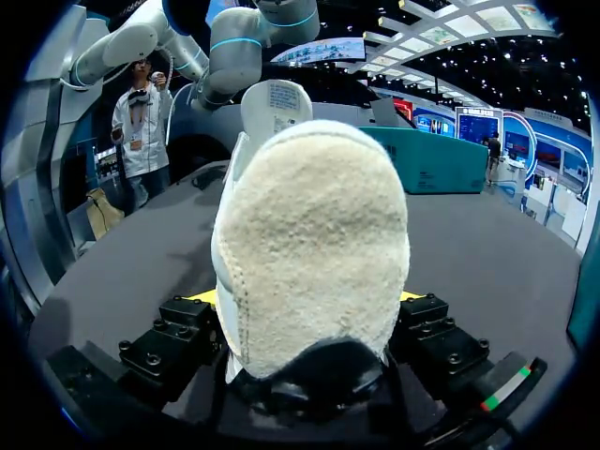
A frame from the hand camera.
Based on this photo, what's the distance between the point at 181,251 and the point at 401,63? In millimetres, please. A rough figure will do.
6403 mm
Based on this photo, what's the distance between the point at 426,123 and the point at 234,113? In millimetres, please. A rough figure will do.
4636 mm
Based on this photo, what's the distance between the point at 201,319 and the point at 183,185? In millimetres, please. A rough figure will do.
543 mm
what depth is the point at 234,113 at
In millimetres, please. A rough figure will do.
2188 mm
Give the depth of the point at 181,251 relative to the camera. In millimetres, please. A rough figure will do.
203 mm
